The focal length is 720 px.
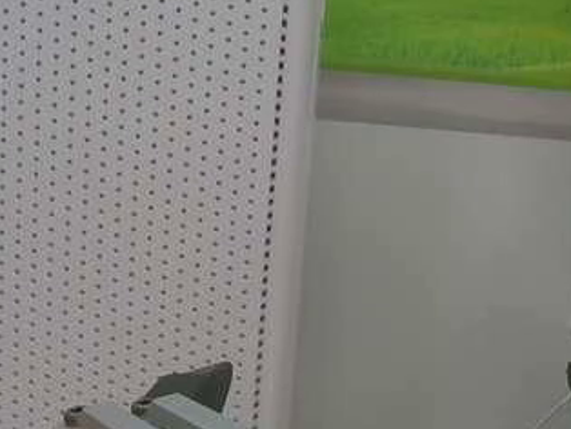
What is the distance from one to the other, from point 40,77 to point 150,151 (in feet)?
0.428

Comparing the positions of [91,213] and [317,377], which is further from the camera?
[317,377]

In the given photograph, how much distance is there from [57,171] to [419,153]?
673 millimetres

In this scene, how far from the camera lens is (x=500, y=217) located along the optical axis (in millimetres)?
1245

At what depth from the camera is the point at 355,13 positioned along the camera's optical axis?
1216mm

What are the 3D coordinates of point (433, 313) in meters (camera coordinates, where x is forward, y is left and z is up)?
(1.287, -0.271, -0.182)

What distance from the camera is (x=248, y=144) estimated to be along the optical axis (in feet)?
2.424

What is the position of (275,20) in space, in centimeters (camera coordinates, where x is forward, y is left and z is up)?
(71.8, 0.8, 19.2)

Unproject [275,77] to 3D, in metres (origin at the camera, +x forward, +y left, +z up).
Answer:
(0.727, 0.008, 0.138)

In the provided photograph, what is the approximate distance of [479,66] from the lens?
120.7cm

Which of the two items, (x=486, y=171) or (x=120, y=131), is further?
(x=486, y=171)

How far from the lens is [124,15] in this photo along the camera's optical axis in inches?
28.74

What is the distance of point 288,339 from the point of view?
0.804 metres

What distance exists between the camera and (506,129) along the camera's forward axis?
1219mm

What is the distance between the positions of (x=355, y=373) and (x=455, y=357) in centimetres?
18.7

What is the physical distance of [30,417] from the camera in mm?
809

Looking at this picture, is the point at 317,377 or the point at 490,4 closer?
the point at 490,4

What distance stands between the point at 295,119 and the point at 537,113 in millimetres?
639

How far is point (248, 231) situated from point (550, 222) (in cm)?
70.2

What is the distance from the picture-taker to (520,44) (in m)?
1.193

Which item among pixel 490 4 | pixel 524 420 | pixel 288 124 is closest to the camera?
pixel 288 124

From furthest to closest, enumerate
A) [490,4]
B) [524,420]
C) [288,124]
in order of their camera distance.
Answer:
[524,420] → [490,4] → [288,124]

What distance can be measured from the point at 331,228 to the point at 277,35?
1.981ft
